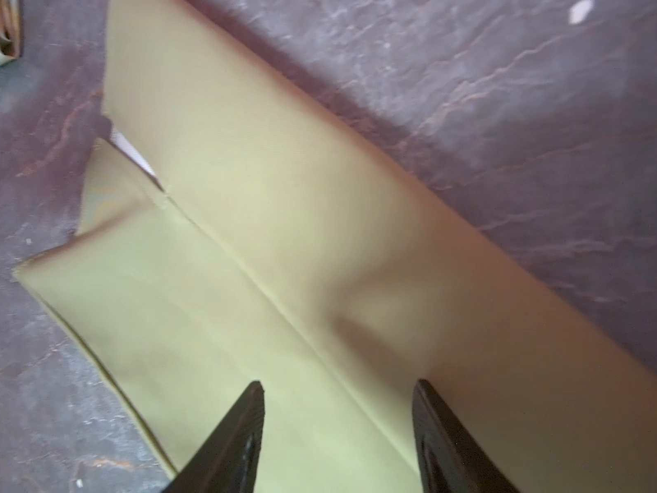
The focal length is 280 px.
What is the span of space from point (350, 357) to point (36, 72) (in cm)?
37.6

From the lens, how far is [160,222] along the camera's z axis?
16.2 centimetres

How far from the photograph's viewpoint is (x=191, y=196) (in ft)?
0.482

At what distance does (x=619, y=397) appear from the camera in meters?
0.086

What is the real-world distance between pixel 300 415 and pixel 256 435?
51 millimetres

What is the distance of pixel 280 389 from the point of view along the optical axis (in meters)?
0.137

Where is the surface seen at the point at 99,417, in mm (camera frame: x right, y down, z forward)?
(-181, 126, 226)

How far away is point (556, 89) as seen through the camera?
0.094 m

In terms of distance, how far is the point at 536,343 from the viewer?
0.095m

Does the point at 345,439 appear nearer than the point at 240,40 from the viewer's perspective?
Yes

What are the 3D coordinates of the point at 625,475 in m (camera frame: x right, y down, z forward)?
(0.091, 0.066, 0.085)

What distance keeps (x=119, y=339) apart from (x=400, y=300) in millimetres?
188

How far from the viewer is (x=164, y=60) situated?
0.148 metres

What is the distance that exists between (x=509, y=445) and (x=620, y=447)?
30 mm

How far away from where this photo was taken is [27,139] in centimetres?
27.4

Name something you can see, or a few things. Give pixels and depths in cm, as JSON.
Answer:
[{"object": "olive skirt", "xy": [286, 278], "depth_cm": 12.8}]

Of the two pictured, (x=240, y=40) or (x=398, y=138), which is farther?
(x=240, y=40)

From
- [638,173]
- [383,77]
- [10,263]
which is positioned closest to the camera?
[638,173]
